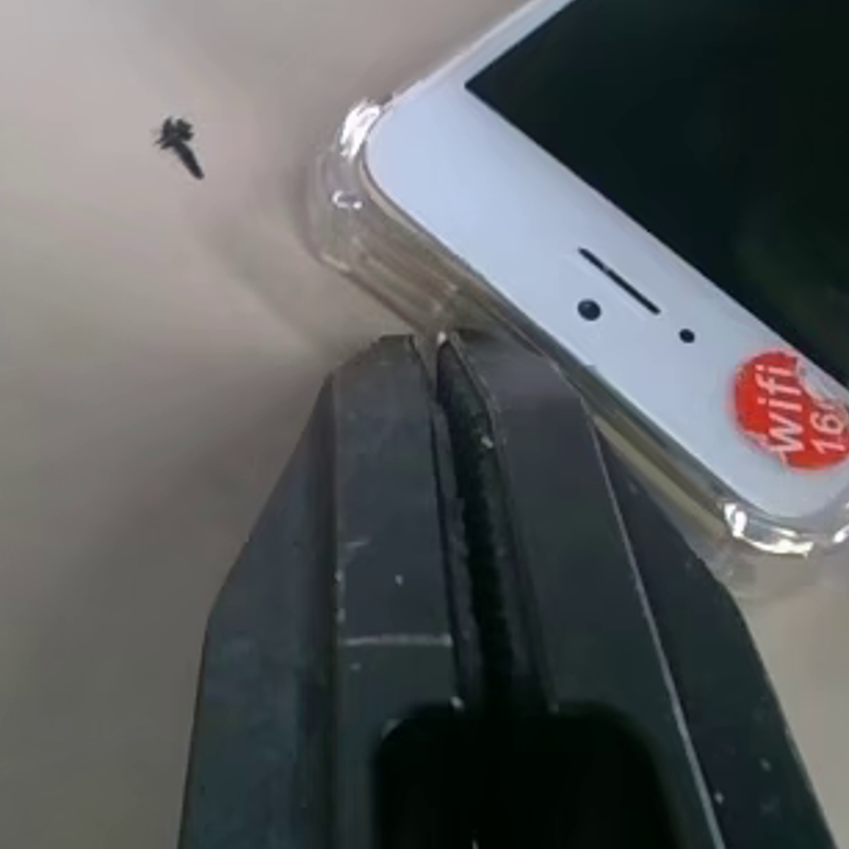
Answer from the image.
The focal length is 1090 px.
Query: Find the real distance, not the image one, between the red sticker at pixel x=800, y=424 and the white smartphone at pixel x=728, y=183. In cm, please. Roughly is fine. Reply in plain English.
Result: Approximately 3 centimeters.
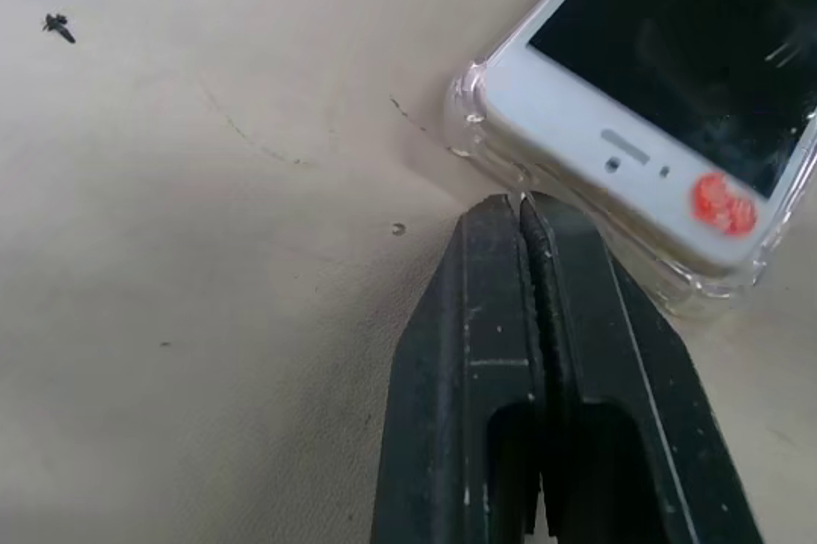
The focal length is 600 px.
Query: Find the real distance, not the image one, between the red sticker at pixel x=720, y=206 and the white smartphone at pixel x=713, y=97. In cm, please. Roughly is fine. Reply in plain English.
Result: Approximately 2 centimeters.
